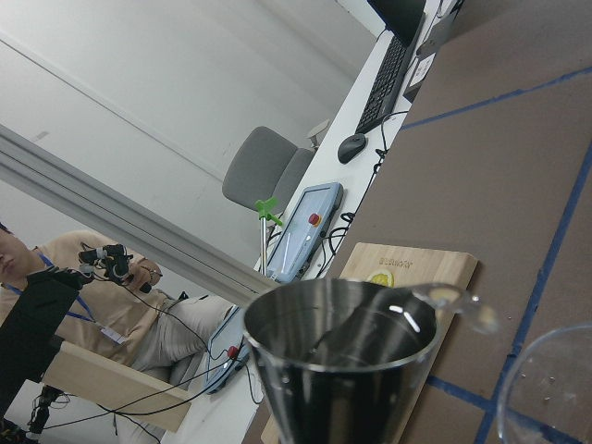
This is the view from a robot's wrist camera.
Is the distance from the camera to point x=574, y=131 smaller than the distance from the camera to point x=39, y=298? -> yes
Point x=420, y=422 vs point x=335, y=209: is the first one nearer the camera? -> yes
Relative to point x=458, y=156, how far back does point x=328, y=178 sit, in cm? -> 67.7 cm
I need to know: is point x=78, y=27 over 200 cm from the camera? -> yes
